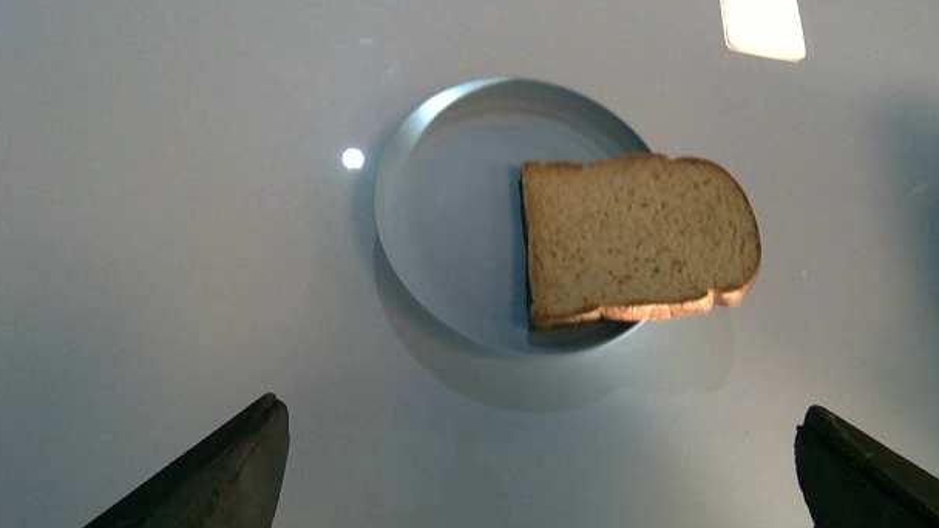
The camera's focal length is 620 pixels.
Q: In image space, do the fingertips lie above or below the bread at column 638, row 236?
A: Below
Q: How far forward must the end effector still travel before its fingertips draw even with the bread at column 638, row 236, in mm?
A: 267 millimetres
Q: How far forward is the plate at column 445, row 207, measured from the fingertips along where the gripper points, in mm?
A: 296 millimetres
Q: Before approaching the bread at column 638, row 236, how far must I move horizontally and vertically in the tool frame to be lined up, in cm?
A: Right by 8.7 centimetres, down by 9.1 centimetres
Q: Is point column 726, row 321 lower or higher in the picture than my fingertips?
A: Higher
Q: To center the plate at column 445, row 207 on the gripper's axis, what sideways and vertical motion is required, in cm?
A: Left by 3.2 centimetres, down by 8.4 centimetres
